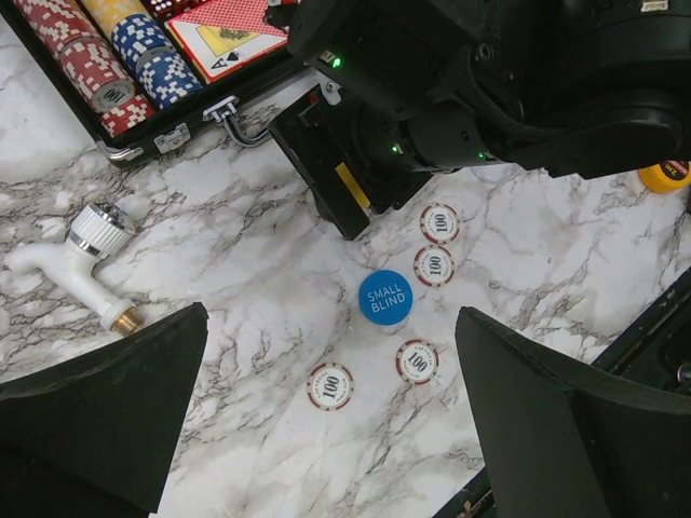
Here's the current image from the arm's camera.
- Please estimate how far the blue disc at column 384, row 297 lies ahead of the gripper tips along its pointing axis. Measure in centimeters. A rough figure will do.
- 14cm
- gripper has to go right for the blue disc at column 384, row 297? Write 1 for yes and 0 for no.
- 1
